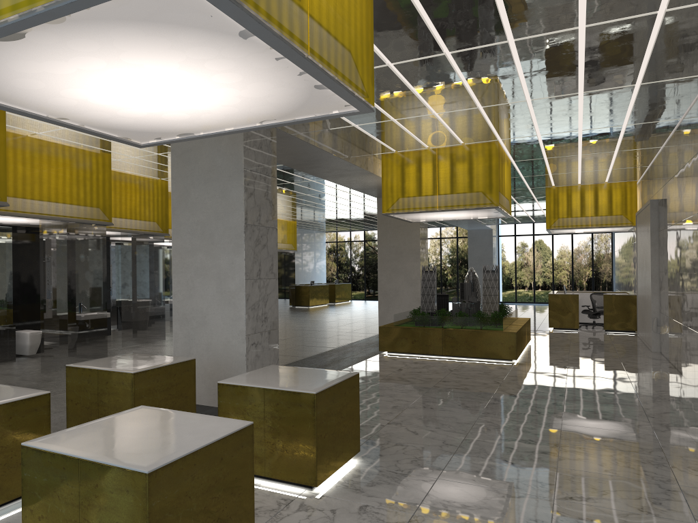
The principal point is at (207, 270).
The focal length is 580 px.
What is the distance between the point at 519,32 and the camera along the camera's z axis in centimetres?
832

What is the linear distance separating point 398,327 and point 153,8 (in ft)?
49.4

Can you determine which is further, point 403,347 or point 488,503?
point 403,347

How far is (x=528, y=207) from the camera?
31.8 metres

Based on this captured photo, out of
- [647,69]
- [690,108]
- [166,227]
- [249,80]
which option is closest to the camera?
[249,80]

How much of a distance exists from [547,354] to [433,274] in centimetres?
393

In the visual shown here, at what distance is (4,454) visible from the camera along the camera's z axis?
6.10 m

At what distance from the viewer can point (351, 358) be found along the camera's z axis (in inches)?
654

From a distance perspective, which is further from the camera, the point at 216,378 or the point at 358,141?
the point at 358,141

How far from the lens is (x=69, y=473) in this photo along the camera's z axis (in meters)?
4.34

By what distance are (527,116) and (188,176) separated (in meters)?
7.86

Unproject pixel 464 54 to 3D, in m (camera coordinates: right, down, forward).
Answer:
(4.05, -3.40, 9.14)

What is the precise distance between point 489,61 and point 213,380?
719 cm

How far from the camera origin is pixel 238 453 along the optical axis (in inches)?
197

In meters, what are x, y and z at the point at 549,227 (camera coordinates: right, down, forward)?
(14.14, -1.76, 24.08)

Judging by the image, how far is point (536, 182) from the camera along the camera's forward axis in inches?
890

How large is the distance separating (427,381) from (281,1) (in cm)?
1091

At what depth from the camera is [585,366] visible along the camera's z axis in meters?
15.0

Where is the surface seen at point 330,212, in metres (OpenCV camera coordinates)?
(7.07, -3.35, 33.47)

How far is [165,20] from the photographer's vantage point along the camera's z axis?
3.79 m

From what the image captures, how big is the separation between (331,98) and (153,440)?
139 inches

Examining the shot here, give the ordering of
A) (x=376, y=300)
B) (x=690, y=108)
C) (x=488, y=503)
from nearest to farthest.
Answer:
(x=488, y=503)
(x=690, y=108)
(x=376, y=300)

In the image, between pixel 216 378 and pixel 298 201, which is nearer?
pixel 216 378
